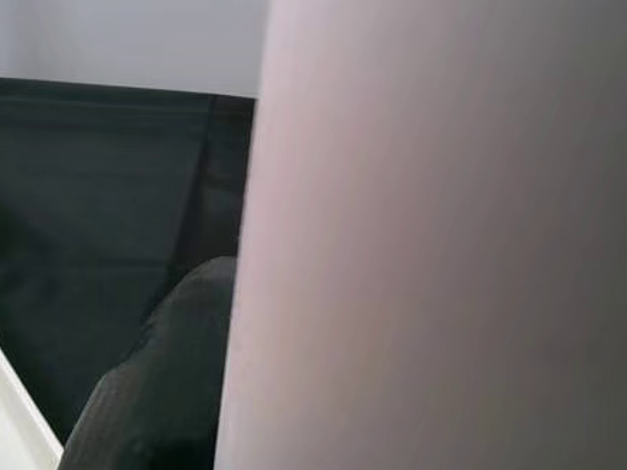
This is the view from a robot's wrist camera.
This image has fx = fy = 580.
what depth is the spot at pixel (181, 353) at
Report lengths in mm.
63 millimetres

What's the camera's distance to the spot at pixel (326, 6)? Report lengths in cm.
4.9 centimetres

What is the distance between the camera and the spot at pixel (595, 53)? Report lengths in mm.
40 millimetres

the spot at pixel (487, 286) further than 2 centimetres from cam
Yes

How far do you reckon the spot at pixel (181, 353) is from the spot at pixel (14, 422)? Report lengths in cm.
18.8 centimetres

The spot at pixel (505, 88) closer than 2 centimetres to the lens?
No

